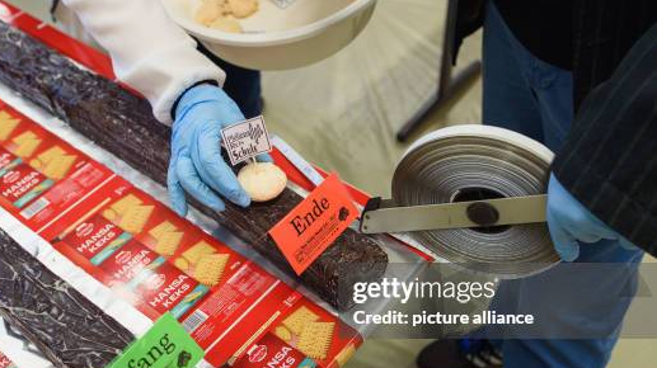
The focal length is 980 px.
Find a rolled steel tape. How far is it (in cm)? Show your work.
Pixel: (474, 175)
Opposite edges: (428, 135), (539, 270)
Span in pixels = sqrt((539 - 428)^2 + (270 - 135)^2) = 175 px
Physical span ≈ 20.3 cm
Distance from the camera = focal length * physical span / span in pixels = 980 * 20.3 / 175 = 113.7 cm
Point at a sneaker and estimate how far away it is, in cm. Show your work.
Pixel: (458, 359)
Opposite edges: (417, 366), (501, 354)
Span in pixels = sqrt((501 - 417)^2 + (366 - 354)^2) = 85 px
Physical span ≈ 15.3 cm
Distance from the camera = focal length * physical span / span in pixels = 980 * 15.3 / 85 = 176.4 cm
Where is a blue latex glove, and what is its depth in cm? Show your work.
Pixel: (203, 150)
Opposite edges: (203, 85), (203, 203)
Span in pixels = 203 - 85 = 118 px
Physical span ≈ 15.3 cm
Distance from the camera = focal length * physical span / span in pixels = 980 * 15.3 / 118 = 127.1 cm
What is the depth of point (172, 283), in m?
1.27
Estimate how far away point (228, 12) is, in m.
1.44
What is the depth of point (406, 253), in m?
1.26
